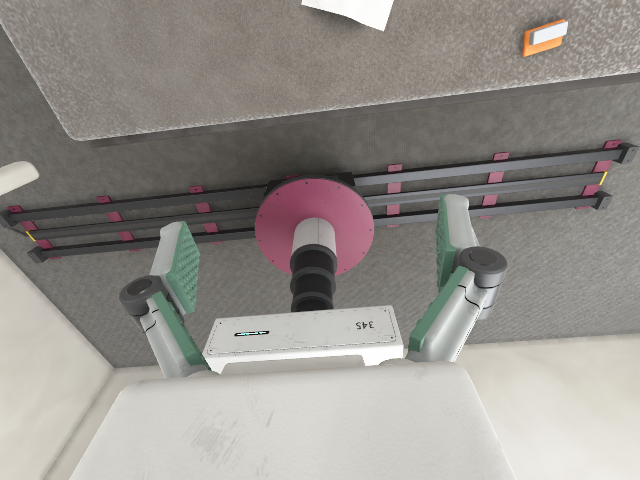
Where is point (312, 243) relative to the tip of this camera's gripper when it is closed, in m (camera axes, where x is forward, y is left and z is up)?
(0.754, 0.020, -0.020)

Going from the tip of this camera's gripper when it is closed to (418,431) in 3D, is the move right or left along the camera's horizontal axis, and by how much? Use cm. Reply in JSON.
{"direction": "right", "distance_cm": 2.2}

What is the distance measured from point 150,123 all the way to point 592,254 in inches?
80.09

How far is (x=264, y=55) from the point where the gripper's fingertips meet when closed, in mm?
313

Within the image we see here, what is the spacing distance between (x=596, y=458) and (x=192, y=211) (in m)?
2.318

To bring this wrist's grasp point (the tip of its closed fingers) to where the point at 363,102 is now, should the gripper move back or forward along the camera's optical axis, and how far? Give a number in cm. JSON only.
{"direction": "forward", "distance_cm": 23.4}

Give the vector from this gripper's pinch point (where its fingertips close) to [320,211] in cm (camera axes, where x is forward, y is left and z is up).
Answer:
(88.0, -0.6, 9.9)

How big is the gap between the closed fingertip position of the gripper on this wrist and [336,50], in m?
0.308

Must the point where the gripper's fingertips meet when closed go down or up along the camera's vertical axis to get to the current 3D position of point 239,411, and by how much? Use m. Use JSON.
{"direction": "down", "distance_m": 0.041}

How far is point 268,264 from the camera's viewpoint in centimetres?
152.0

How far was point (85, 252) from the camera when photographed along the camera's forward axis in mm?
1422

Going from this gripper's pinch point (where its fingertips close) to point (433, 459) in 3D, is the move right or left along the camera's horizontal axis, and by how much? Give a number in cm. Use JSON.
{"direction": "right", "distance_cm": 2.3}

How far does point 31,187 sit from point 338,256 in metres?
1.432

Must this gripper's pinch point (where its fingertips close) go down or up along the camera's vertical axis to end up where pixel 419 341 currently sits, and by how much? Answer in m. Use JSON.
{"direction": "down", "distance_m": 0.037}

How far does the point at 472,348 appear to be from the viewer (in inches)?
74.86

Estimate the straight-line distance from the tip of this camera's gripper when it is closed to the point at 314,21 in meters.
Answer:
0.317

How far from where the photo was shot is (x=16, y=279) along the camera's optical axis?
151.7cm

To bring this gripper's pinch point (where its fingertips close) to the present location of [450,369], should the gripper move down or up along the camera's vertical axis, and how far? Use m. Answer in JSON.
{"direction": "down", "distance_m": 0.034}

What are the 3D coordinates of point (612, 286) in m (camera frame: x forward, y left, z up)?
(1.615, -1.708, -0.272)

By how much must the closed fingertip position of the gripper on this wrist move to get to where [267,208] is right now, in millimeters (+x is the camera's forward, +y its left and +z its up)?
(873, 191, 109)
